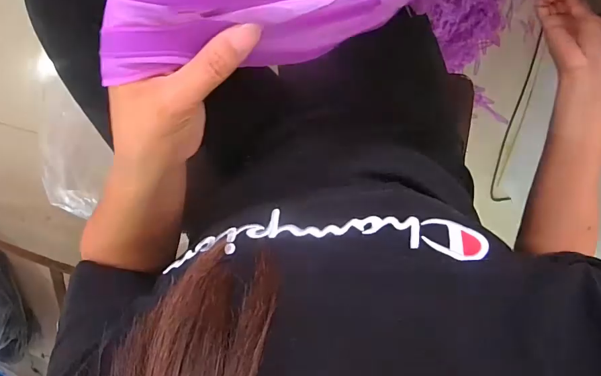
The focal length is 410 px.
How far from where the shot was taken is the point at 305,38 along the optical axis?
0.761 feet

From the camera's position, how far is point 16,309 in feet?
4.364

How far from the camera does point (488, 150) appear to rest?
43.66 inches

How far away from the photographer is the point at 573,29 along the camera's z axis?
327 mm

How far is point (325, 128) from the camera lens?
16.30 inches

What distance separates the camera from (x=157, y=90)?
0.200 m

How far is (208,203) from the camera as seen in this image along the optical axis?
349mm

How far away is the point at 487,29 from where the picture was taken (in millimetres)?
916

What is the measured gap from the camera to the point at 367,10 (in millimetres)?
242

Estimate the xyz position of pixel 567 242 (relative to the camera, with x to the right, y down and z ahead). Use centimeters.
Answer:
(27.4, 6.6, 36.1)
